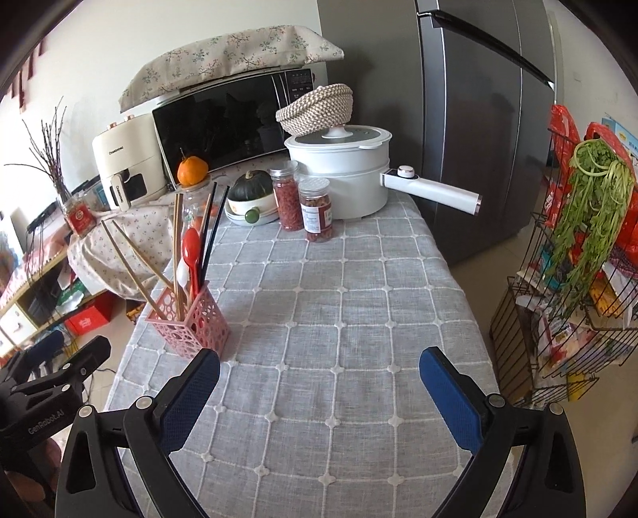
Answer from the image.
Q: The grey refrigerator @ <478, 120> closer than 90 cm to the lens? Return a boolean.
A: true
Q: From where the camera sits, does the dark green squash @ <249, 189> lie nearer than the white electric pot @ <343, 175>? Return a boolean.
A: false
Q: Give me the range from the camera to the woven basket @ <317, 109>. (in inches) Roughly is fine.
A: Looks like 16 in.
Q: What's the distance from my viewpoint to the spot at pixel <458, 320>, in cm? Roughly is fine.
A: Looks like 32 cm.
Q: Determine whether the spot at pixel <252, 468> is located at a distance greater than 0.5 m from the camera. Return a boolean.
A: false
